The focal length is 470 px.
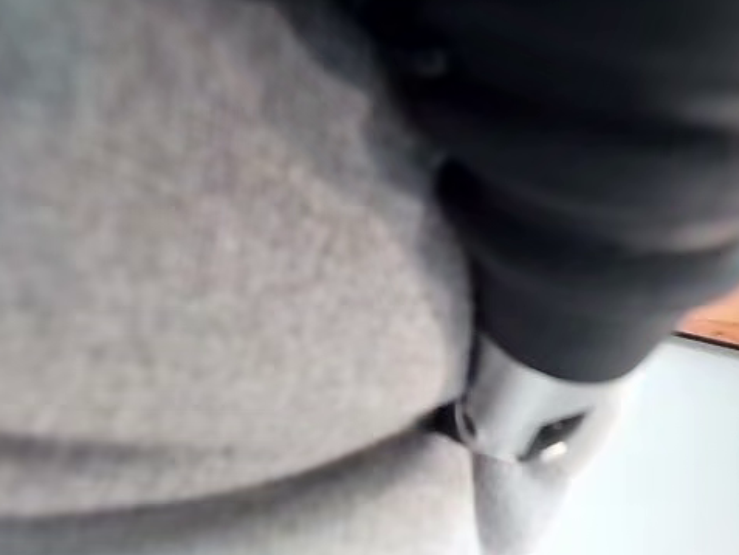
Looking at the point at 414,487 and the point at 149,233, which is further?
the point at 414,487

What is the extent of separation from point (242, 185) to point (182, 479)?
0.042 m

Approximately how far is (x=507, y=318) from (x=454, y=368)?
0.54 inches

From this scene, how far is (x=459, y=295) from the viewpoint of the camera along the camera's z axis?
0.076 meters

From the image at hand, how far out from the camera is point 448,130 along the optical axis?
0.061 metres

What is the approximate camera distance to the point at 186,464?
67 mm

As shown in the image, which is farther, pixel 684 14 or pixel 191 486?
pixel 191 486

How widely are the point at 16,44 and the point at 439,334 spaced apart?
0.209ft

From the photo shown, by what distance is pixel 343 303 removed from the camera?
68 millimetres

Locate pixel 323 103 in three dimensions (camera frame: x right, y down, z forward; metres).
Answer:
(-0.006, -0.023, 0.062)

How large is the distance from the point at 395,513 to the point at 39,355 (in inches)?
2.37

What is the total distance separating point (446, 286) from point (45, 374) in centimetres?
5.5

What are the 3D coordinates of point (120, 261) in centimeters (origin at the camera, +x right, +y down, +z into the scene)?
(-3.0, -0.2, 5.8)

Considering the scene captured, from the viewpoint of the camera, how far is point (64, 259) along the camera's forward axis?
0.055 meters

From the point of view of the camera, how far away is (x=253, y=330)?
0.211 ft

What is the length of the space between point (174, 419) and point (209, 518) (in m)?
0.018

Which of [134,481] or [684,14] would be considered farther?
[134,481]

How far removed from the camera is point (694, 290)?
5.9cm

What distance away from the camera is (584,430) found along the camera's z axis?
3.13 inches

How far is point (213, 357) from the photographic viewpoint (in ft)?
0.207

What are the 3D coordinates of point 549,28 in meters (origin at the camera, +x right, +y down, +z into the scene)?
(0.018, -0.025, 0.048)
